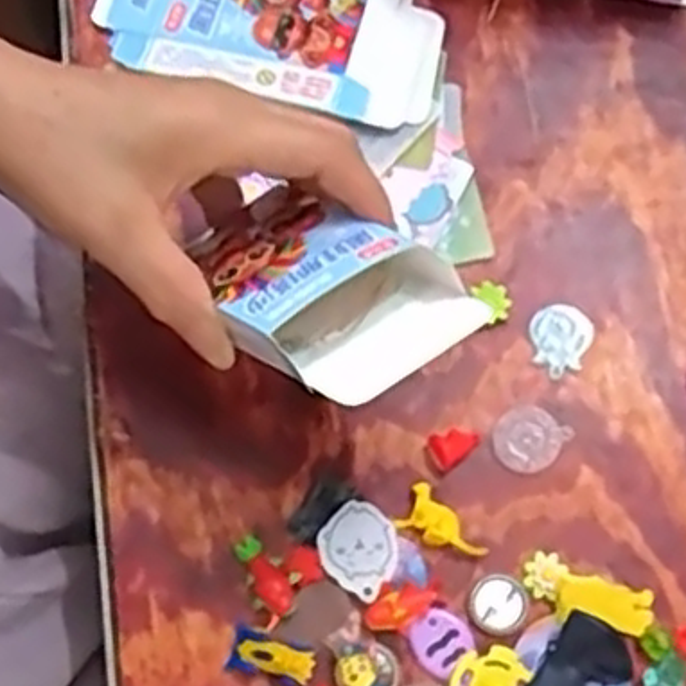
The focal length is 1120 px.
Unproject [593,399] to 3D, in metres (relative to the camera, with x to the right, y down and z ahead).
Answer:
(0.105, 0.024, 0.467)

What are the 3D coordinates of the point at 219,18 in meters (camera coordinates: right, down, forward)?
(-0.055, -0.145, 0.512)

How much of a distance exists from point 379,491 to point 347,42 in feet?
0.665

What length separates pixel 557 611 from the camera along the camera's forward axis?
16.93 inches

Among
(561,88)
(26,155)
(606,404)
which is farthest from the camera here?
(561,88)

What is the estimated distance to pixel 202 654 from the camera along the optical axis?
423mm

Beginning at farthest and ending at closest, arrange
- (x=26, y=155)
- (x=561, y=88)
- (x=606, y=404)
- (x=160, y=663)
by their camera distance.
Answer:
(x=561, y=88) > (x=606, y=404) > (x=160, y=663) > (x=26, y=155)

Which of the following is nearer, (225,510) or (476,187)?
(225,510)

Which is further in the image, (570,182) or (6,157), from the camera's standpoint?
(570,182)

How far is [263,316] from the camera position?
370 mm

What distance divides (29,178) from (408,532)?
0.637ft

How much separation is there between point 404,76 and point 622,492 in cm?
20.6

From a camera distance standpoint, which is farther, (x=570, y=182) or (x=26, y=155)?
(x=570, y=182)

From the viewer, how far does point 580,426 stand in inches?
18.21

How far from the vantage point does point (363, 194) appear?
401 millimetres

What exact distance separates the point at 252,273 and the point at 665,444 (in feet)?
0.625

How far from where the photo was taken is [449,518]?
44.0 centimetres

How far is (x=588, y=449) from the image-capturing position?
0.459 metres

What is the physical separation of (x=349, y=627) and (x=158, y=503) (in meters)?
0.090

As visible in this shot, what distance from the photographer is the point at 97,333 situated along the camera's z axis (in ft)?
1.513

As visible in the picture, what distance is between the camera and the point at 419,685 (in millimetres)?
420

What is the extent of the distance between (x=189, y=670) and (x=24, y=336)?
0.159m

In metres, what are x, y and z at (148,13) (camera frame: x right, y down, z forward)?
(-0.088, -0.148, 0.514)
